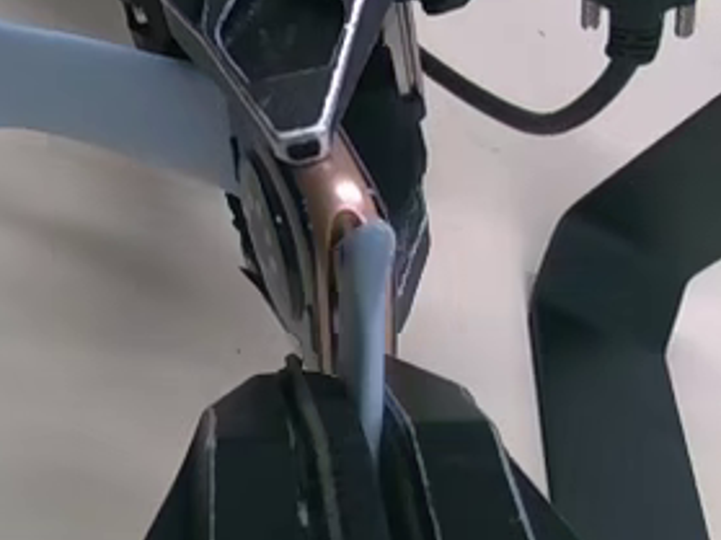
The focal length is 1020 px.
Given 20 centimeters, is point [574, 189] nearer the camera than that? no
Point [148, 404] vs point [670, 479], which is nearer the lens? point [148, 404]
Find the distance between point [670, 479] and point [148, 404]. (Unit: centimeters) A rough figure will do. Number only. 15
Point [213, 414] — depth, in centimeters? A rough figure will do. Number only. 8
